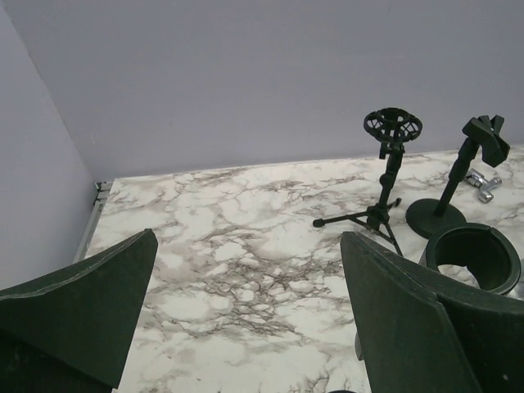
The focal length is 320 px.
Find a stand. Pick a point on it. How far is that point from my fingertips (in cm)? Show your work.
Where the fingertips would meet: at (250, 240), depth ≈ 14.9 cm
Stand: at (426, 214), depth ≈ 61.9 cm
Forward = object depth - fingertip depth = 61.9 - 14.9 = 47.0 cm
Right of the fingertips ≈ 32.2 cm
Down from the fingertips ≈ 0.9 cm
Total distance = √(forward² + right² + down²) = √(47.0² + 32.2² + 0.9²) = 57.0 cm
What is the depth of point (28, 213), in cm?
51.5
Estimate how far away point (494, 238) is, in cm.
17.6
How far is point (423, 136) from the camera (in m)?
0.779
